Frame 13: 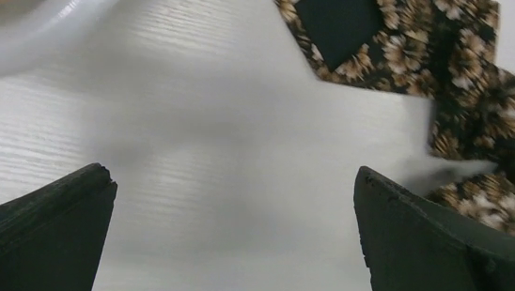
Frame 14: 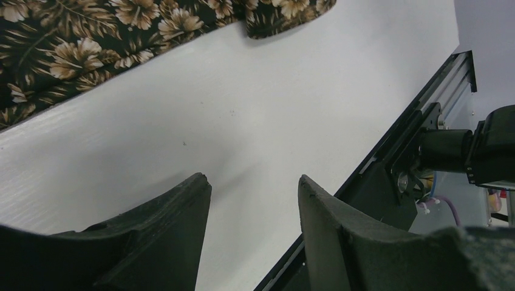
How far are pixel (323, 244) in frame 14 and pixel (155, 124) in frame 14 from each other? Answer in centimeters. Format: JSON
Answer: {"value_cm": 12.6}
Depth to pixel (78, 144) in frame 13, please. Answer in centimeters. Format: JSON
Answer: {"value_cm": 21.9}
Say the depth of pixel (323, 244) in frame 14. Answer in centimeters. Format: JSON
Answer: {"value_cm": 8.3}
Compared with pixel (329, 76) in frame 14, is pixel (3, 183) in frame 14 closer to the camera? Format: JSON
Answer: {"value": true}
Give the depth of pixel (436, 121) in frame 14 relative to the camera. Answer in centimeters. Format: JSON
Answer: {"value_cm": 43.9}
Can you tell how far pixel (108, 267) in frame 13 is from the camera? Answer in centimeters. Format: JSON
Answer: {"value_cm": 24.0}
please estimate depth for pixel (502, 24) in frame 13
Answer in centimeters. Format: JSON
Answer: {"value_cm": 27.9}
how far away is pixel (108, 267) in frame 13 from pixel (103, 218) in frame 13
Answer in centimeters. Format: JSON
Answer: {"value_cm": 11.5}
